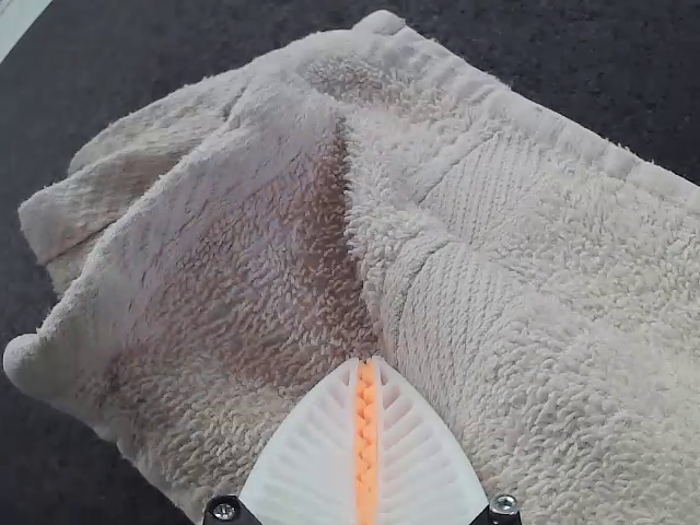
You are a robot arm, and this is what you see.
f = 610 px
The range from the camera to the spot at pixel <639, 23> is 14.2 cm.
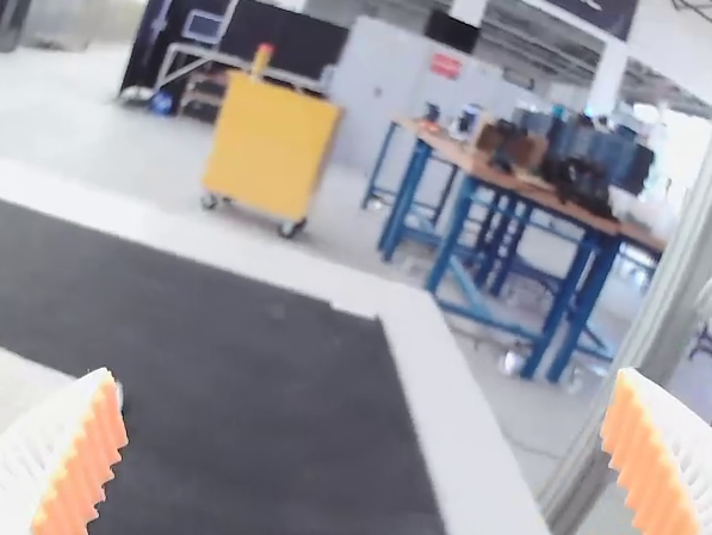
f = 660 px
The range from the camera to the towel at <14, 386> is 46.6 cm.
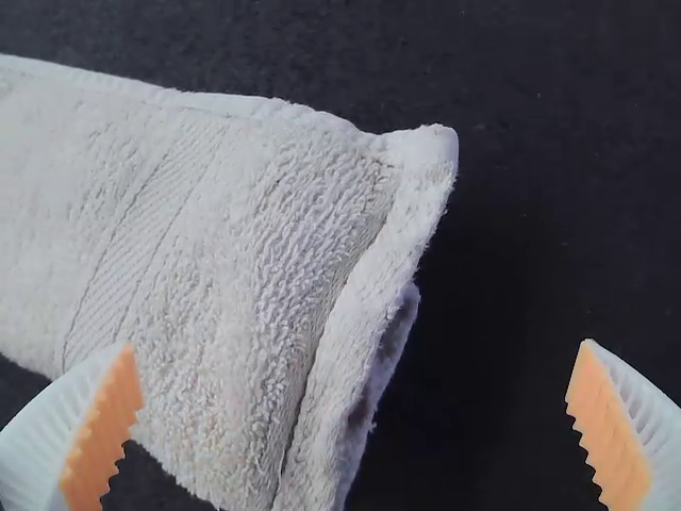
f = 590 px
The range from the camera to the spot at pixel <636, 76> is 15.1 cm.
